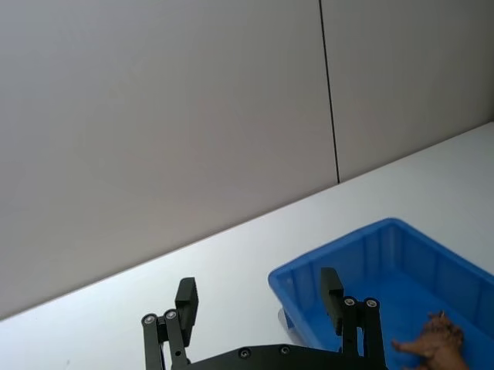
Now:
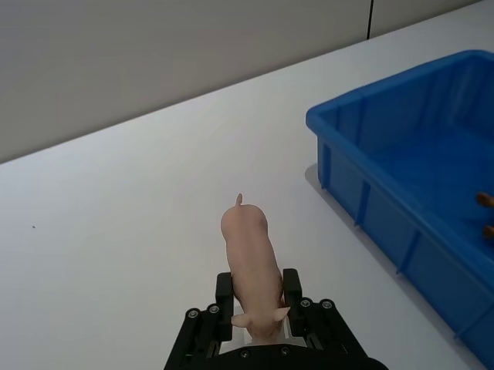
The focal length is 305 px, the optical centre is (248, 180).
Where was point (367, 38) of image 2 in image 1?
[338, 182]
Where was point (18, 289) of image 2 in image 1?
out of view
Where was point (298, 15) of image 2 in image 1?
[279, 174]
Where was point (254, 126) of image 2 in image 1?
[243, 268]
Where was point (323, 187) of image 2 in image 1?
[289, 328]
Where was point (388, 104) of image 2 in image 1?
[331, 263]
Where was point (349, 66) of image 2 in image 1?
[322, 210]
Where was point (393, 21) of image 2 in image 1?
[359, 168]
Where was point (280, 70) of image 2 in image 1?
[268, 214]
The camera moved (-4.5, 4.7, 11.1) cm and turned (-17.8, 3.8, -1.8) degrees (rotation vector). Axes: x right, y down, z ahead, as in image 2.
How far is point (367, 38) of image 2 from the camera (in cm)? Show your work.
Match in image 1: (338, 182)
Lens distortion: small
With the camera's turn undone = (338, 182) rotated by (17.8, -3.8, 1.8) degrees = (321, 88)
Shift in y = 88 - 38 = 50 px
Pixels from centre = 88 - 180 = -92 px
Depth = (focal length * move down - pixels from centre * move ahead) / shift = (305 * 4.7 - (-92) * 11.1) / 50 = (1433.5 - (-1021.2)) / 50 = 2454.7 / 50 = 49.1 cm
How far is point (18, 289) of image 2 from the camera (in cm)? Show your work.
Match in image 1: out of view, so can't triangulate
Estimated depth ≈ 22.5 cm
